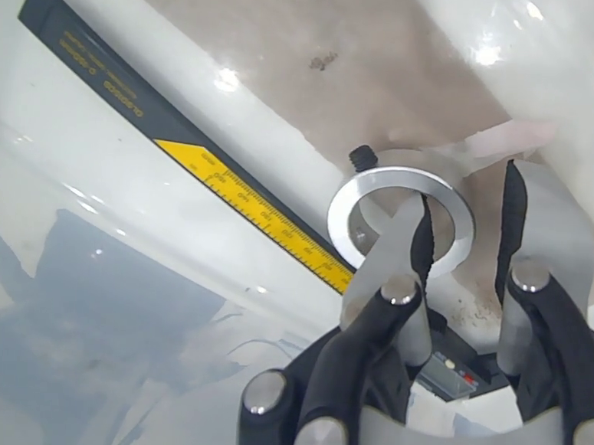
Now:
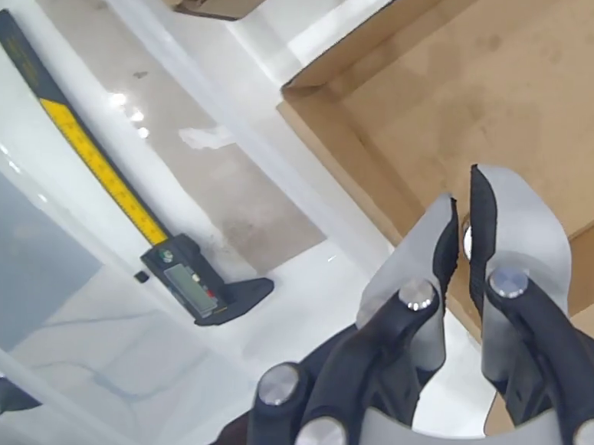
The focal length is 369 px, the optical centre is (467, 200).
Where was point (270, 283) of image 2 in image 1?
hidden
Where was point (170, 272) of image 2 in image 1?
hidden
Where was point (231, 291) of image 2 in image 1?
[488, 365]
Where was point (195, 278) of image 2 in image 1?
[447, 364]
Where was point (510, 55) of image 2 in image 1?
out of view
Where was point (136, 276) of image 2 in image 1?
hidden
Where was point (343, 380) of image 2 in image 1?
on the gripper
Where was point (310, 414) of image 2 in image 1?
on the gripper
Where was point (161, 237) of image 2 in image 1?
hidden
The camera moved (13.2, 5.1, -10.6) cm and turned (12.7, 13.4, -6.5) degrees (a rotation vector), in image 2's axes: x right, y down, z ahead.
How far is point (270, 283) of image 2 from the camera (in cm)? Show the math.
In image 1: hidden, so can't triangulate
Depth ≈ 26.2 cm
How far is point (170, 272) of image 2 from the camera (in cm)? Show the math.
In image 1: hidden, so can't triangulate
Depth ≈ 24.0 cm
